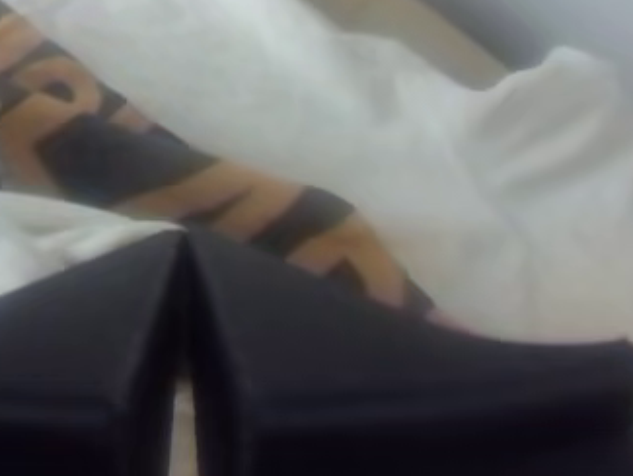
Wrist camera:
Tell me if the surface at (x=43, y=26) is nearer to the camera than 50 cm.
Yes.
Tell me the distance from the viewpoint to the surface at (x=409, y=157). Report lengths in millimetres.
Approximately 304 mm.
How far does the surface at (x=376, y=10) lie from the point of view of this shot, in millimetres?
Approximately 360 mm.
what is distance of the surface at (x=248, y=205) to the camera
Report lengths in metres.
Approximately 0.254 m.
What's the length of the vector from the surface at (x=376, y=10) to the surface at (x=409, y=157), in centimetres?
Approximately 10.6 cm.
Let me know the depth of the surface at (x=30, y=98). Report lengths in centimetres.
Approximately 23.6 cm.
